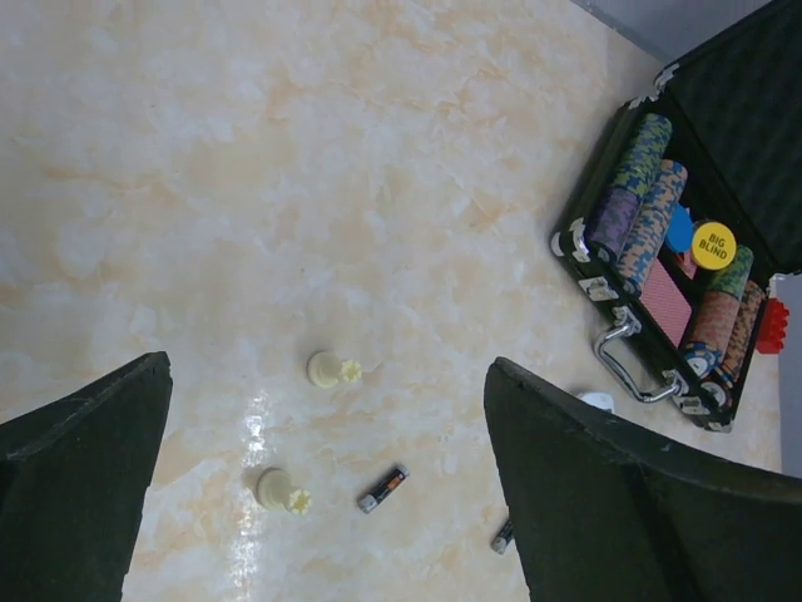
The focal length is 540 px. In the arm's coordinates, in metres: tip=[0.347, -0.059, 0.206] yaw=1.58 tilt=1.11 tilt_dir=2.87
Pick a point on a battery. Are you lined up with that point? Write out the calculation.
Battery: pixel (392, 479)
Going straight down, the gripper lands at: (159, 379)
Offset right in the picture ≈ 0.162 m
Offset up in the picture ≈ -0.066 m
Picture right, in the arm's axes = (cos(yaw), sin(yaw)) = (cos(1.58), sin(1.58)) = (-0.009, 1.000)
Picture up, in the arm's axes = (-sin(yaw), cos(yaw)) = (-1.000, -0.009)
Move = offset right × picture right + offset up × picture up = 0.162 × (-0.009, 1.000) + (-0.066) × (-1.000, -0.009) = (0.065, 0.163) m
Goal = tip + move = (0.347, -0.059) + (0.065, 0.163) = (0.412, 0.104) m
Distance to move = √(0.065² + 0.163²) = 0.175 m
Lined up (within 0.02 m)? 0.175 ≥ 0.02, so no
